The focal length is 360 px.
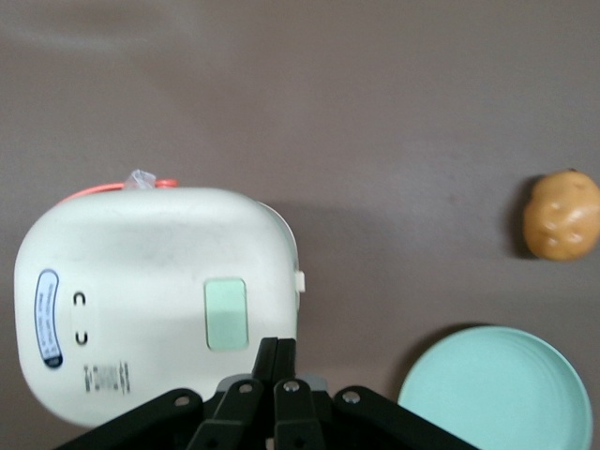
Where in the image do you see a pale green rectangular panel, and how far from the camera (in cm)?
[227, 314], 22.2 cm

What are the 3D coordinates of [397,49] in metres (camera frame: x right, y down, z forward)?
(0.101, -0.193, 0.392)

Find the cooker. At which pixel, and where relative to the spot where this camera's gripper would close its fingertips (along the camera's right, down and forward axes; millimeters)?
(155, 301), offset (-82, -7, 66)

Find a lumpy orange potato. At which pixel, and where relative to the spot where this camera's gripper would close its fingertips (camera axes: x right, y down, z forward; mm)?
[562, 215], offset (254, -63, 184)

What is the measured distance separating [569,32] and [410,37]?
0.17 metres

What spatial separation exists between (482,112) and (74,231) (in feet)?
1.30

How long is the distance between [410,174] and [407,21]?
0.552 ft

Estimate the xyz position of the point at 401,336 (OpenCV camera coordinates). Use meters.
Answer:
(0.107, 0.122, 0.397)

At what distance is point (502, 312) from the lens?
15.45 inches

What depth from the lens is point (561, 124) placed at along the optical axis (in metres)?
0.39

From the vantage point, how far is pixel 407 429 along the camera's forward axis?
0.09m

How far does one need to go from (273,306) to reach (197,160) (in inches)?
9.34

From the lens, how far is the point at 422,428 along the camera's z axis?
0.288ft

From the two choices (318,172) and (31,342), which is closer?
(31,342)

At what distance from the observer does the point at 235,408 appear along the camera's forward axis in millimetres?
98

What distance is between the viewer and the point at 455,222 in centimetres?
39.3

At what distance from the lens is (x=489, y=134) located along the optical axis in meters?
0.39

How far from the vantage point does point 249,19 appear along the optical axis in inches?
15.67

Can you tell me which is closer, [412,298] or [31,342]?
[31,342]

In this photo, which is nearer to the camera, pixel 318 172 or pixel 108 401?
pixel 108 401
